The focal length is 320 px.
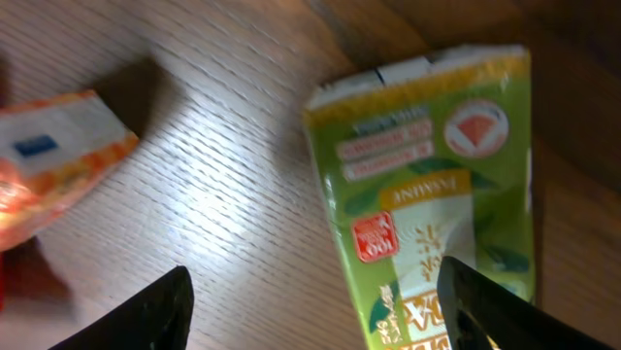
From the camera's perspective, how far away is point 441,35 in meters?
0.103

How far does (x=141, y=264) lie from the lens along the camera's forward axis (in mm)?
153

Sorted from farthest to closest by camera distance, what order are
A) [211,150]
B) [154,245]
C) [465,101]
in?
1. [154,245]
2. [211,150]
3. [465,101]

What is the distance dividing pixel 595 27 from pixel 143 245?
0.193 meters

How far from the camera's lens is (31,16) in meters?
0.111

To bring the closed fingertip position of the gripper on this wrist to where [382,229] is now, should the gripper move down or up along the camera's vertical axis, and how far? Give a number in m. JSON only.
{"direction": "up", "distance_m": 0.019}

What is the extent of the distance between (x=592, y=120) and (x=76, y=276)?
0.774ft

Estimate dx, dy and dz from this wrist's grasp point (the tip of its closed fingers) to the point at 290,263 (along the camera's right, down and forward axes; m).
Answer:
(-0.008, 0.006, 0.050)

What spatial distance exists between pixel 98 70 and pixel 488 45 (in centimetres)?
13.9

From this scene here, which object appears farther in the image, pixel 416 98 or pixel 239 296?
pixel 239 296

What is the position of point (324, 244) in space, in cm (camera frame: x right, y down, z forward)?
(0.7, 3.1, 13.9)

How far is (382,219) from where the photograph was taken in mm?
90

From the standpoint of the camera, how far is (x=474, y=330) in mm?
80

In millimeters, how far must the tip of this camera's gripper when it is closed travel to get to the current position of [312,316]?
71

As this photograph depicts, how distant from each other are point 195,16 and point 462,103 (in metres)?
0.090

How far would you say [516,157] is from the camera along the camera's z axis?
0.083 m

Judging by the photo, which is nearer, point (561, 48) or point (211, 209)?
point (561, 48)

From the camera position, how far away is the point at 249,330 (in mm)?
164

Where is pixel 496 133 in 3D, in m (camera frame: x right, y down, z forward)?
(0.048, -0.010, 0.080)

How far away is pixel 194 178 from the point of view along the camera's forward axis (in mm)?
132

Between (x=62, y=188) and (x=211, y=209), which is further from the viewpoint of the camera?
(x=211, y=209)

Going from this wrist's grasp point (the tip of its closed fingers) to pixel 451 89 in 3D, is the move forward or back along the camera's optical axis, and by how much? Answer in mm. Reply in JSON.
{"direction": "back", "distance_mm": 19}

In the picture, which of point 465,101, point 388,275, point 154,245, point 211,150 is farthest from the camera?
point 154,245

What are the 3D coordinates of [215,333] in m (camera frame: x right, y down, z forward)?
(-0.049, 0.086, 0.167)

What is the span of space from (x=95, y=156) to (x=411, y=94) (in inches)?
4.05

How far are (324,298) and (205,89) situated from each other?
0.108 m

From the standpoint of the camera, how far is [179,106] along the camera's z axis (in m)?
0.120
